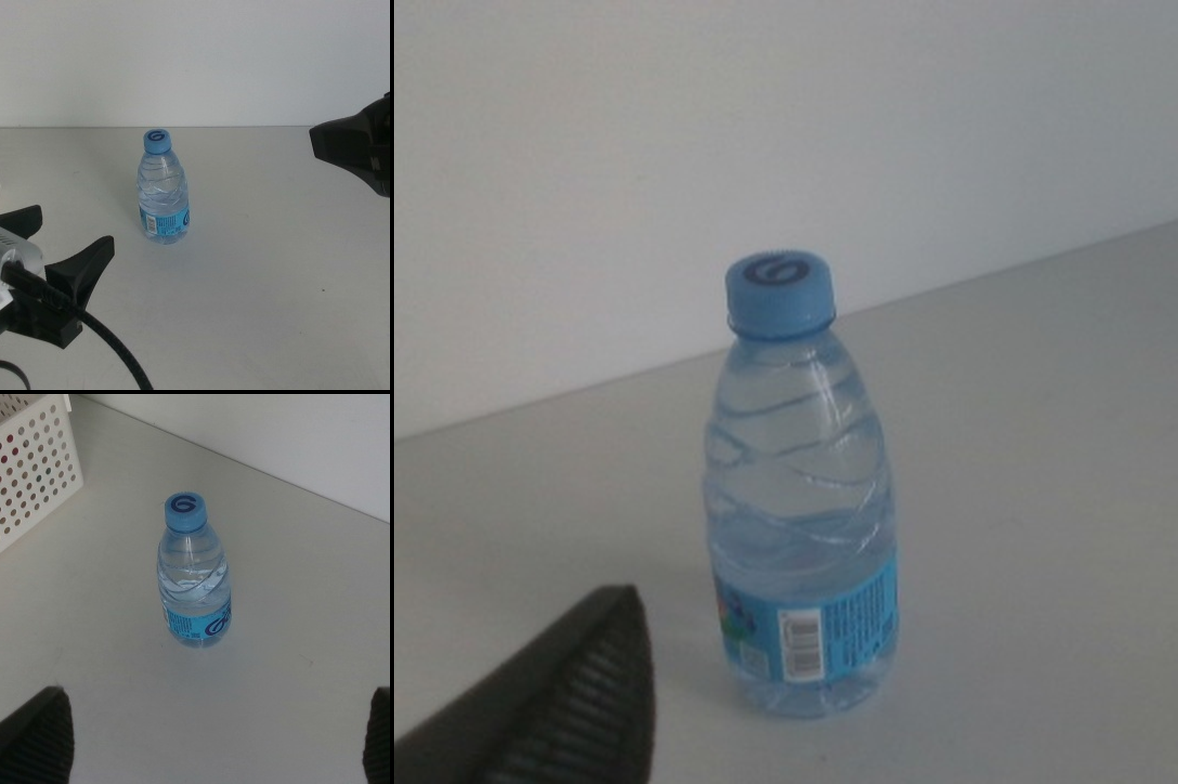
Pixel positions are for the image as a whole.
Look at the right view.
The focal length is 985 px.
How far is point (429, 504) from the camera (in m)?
0.470
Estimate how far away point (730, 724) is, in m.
0.365
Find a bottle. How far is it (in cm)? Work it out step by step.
Pixel: (798, 490)
Edges: (703, 489), (892, 479)
Apparent span = sqrt((892 - 703)**2 + (489 - 479)**2) = 189 px
True span ~ 6.6 cm
Depth = focal length * true span / apparent span = 985 * 6.6 / 189 = 34.4 cm
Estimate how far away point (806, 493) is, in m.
0.321
